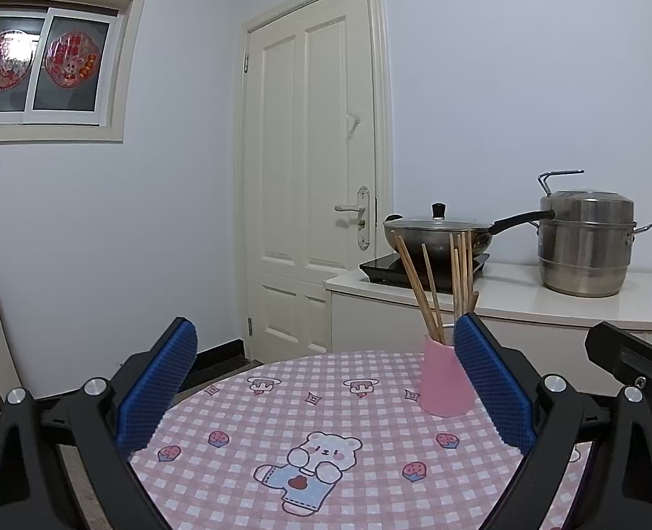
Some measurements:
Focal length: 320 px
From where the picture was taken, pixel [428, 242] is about 77.3 cm away.
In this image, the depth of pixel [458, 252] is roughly 45.7 cm.
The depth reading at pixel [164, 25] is 122.3 cm.
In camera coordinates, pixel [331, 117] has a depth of 130.9 cm.
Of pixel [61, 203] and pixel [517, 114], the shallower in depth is pixel [517, 114].
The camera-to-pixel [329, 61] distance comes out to 125.7 cm.
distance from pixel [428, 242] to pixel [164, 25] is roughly 171.2 cm
